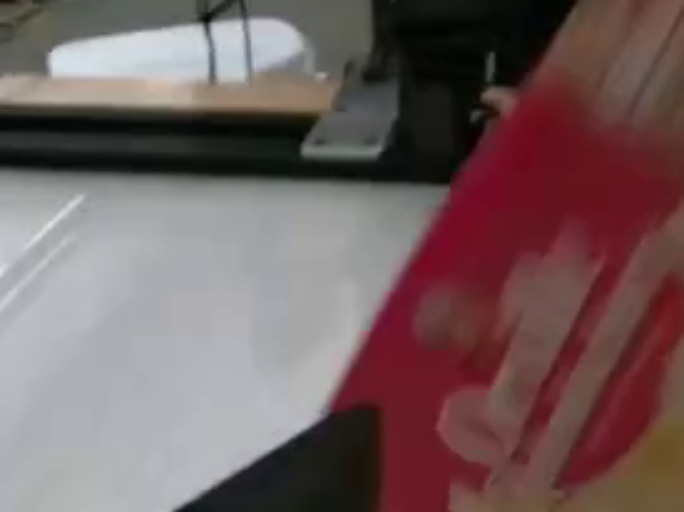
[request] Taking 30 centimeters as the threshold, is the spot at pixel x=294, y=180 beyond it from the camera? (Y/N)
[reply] Y.
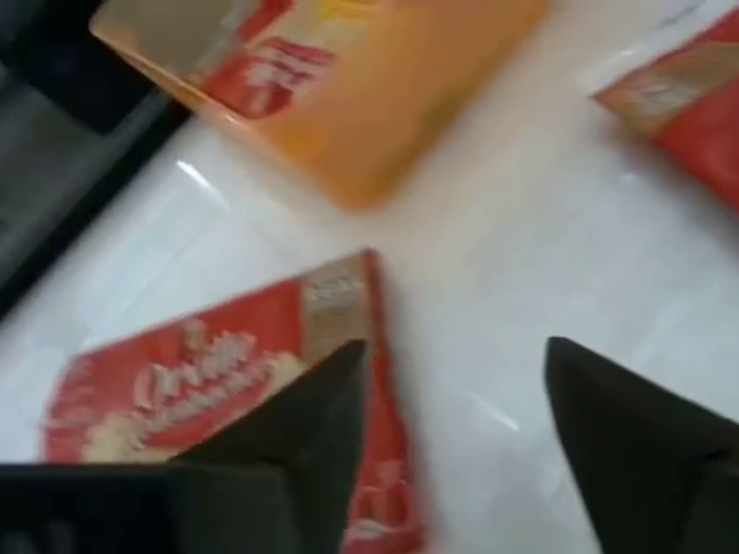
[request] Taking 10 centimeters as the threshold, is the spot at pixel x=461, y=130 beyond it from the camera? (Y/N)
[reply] Y.
